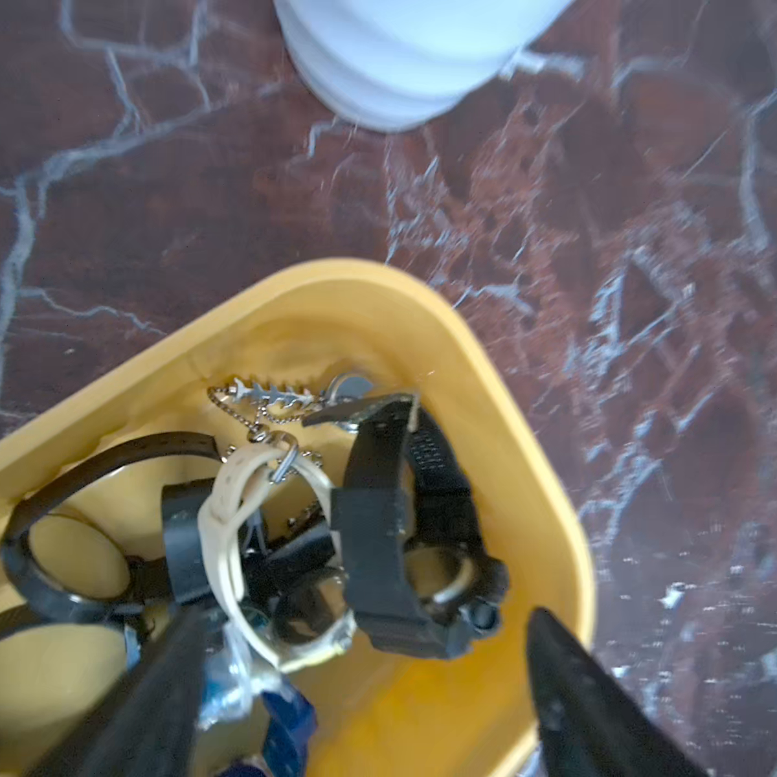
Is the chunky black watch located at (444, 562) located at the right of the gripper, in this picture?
Yep
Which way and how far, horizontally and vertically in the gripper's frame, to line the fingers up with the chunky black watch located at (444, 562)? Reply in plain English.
Go 1.1 inches to the right and 1.8 inches down.
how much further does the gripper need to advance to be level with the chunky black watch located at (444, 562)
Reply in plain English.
About 2.3 inches along the axis.
